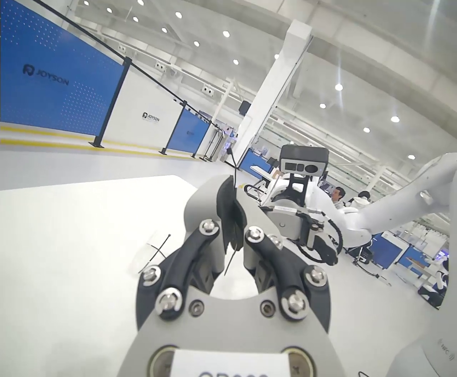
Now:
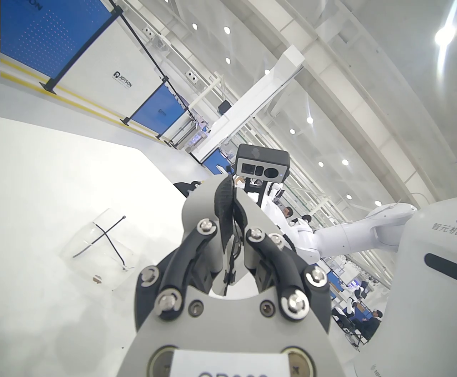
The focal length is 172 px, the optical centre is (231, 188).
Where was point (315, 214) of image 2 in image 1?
[374, 186]
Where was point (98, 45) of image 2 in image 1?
[123, 96]
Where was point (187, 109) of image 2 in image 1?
[210, 122]
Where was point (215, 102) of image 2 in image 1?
[235, 106]
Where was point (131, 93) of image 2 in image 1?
[160, 126]
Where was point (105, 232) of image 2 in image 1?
[159, 249]
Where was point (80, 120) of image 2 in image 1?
[129, 162]
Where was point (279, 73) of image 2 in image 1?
[289, 53]
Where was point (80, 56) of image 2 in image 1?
[113, 110]
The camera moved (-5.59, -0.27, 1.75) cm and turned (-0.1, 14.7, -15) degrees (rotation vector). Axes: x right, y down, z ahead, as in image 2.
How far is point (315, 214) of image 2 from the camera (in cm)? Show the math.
Match in image 1: (374, 186)
Lens distortion: too large to triangulate
Depth ≈ 572.0 cm
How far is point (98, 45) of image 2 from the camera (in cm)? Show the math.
Match in image 1: (123, 96)
Lens distortion: too large to triangulate
Depth ≈ 174.3 cm
